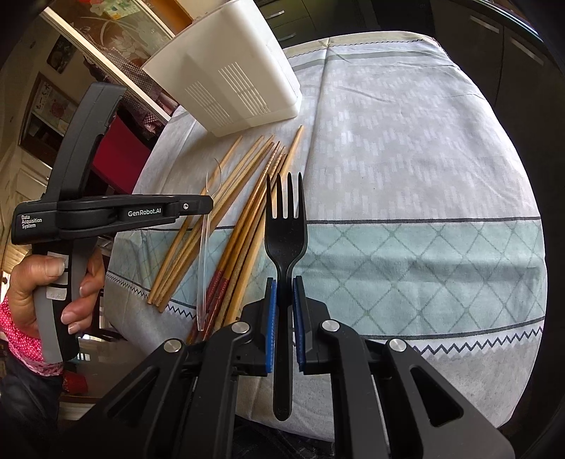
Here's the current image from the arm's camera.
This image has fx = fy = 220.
i need the depth for pixel 217,258
No need to be exact.
20 cm
Distance from camera: which is greater, pixel 284,71 or pixel 402,220?
Pixel 284,71
what depth is pixel 436,340 at
No need to be exact.
10 cm
Find the distance between pixel 436,340 and pixel 217,258. No need to be exact.
20 cm
is pixel 321,354 closer than 4 cm to the camera
No
What's the depth of pixel 327,265 in this frame? No need to be exact.
16 cm
From this vantage point, how far off is pixel 280,109? No need to be exact.
22 cm
